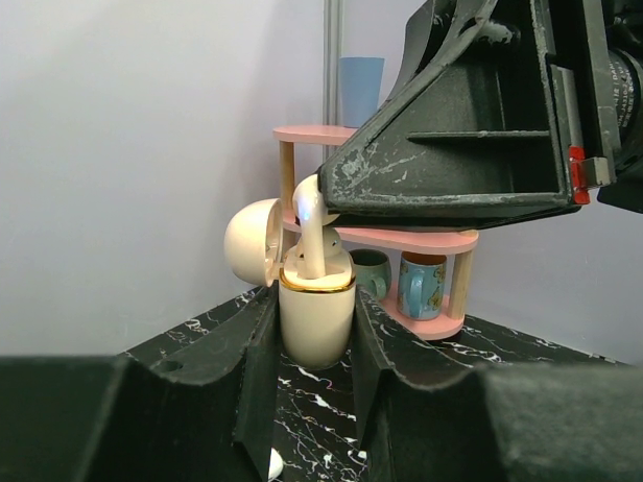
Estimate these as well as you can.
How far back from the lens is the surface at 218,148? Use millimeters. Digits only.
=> 769
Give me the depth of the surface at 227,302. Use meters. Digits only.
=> 0.884
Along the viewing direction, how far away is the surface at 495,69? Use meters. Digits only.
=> 0.147
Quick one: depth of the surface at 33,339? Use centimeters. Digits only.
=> 59.2
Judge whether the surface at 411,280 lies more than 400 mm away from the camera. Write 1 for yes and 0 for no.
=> 1
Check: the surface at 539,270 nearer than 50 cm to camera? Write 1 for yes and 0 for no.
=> 0
